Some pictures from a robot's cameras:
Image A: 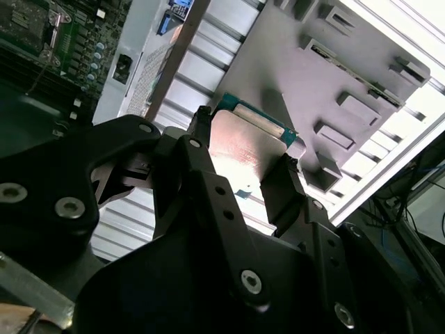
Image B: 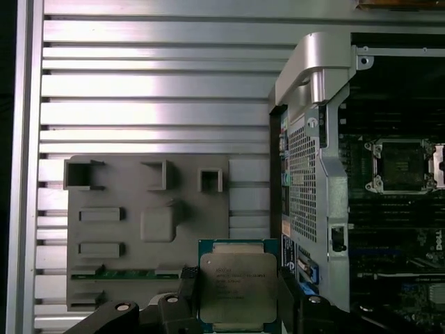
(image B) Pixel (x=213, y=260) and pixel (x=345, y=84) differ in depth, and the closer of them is pixel (x=213, y=260).
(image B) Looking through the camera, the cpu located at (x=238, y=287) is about 6 inches away.
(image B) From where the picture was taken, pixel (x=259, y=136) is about 15 inches away.
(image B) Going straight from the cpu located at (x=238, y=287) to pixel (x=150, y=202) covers 10 inches.
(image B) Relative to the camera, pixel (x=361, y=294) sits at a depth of 14 inches.
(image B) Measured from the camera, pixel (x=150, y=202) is 15 inches away.
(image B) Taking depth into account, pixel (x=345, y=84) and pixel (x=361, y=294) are 11 inches apart.
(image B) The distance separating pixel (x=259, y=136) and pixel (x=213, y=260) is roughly 10 inches.
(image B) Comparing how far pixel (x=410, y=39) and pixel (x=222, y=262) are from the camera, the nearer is pixel (x=222, y=262).
